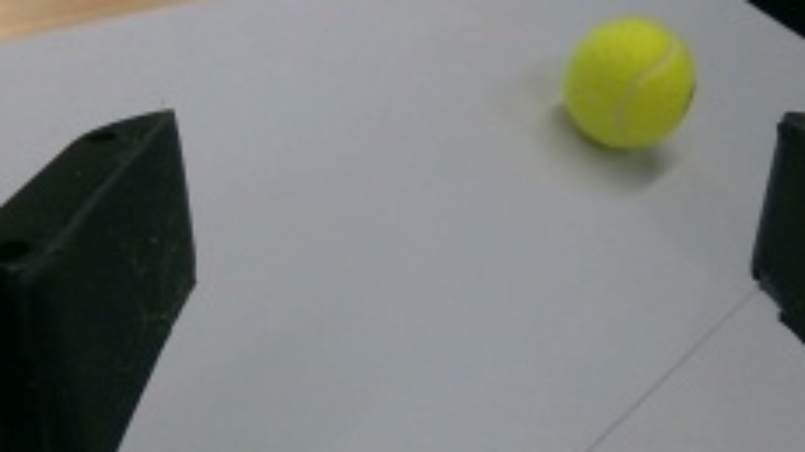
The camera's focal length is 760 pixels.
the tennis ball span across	6.5 cm.
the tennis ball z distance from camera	36.7 cm.
